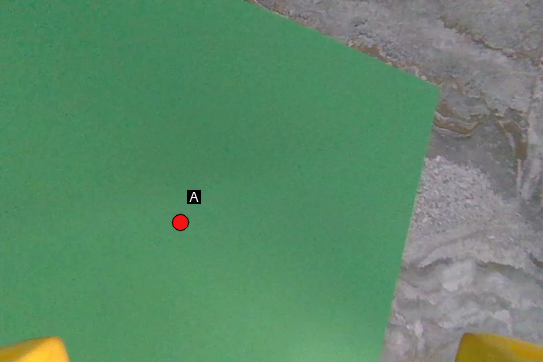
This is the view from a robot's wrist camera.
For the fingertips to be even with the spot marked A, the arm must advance 7 cm.
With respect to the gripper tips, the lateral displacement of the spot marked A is 3 cm to the left.
